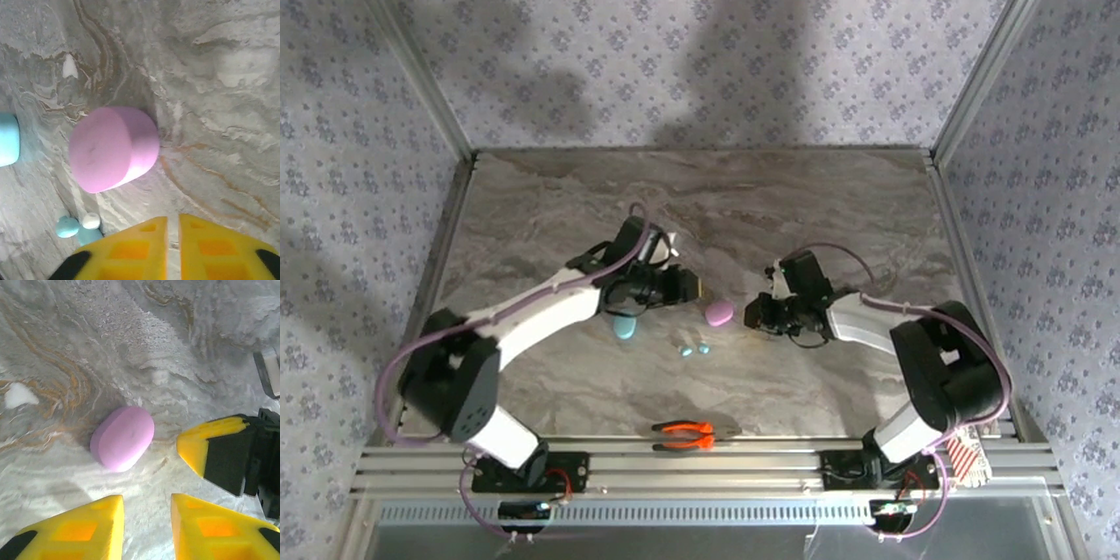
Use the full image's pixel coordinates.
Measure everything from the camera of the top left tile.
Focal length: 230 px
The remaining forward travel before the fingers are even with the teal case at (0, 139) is 137 millimeters.
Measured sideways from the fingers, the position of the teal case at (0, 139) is 172 millimeters left.
